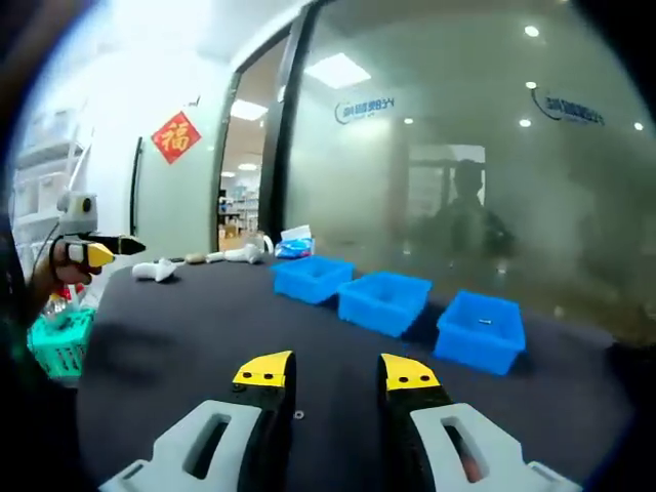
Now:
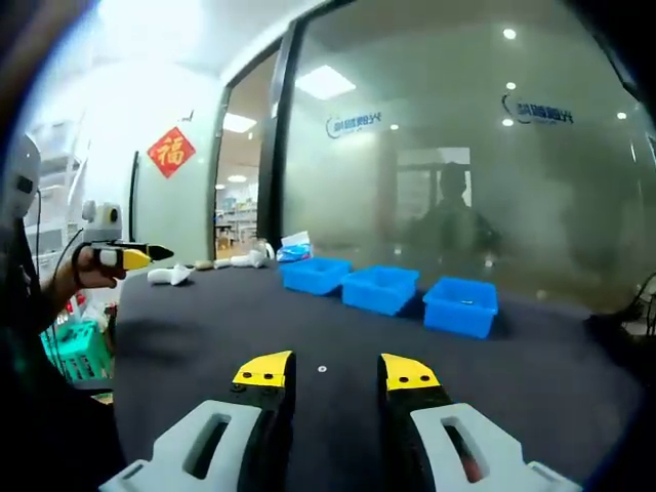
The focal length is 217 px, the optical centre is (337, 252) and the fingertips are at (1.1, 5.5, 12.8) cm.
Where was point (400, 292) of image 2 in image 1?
[408, 309]
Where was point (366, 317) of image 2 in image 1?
[366, 333]
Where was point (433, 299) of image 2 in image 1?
[447, 324]
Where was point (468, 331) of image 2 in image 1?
[486, 366]
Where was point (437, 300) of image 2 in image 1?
[451, 326]
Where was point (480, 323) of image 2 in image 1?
[500, 357]
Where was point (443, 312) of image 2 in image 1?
[457, 339]
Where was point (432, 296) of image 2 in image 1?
[446, 320]
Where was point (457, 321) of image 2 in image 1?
[472, 351]
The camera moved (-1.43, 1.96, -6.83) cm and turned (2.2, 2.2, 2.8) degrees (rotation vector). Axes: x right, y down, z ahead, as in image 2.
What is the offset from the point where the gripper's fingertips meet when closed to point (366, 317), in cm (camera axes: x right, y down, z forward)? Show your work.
Match in image 1: (366, 333)
Lens distortion: too large to triangulate
Depth ≈ 35.9 cm
Right of the camera ≈ 4.9 cm
Down from the camera ≈ 11.1 cm
From the fingertips = (right, down, depth) − fingertips = (4.9, 11.1, 35.9) − (1.1, 5.5, 12.8) = (3.8, 5.6, 23.1) cm
Between the fingers? no
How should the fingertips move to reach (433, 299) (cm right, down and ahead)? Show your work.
Match in image 1: (447, 324)
Lens distortion: too large to triangulate
Depth ≈ 30.5 cm
Right of the camera ≈ 14.6 cm
Down from the camera ≈ 7.3 cm
From the fingertips = (right, down, depth) − fingertips = (14.6, 7.3, 30.5) − (1.1, 5.5, 12.8) = (13.5, 1.8, 17.7) cm
Between the fingers? no
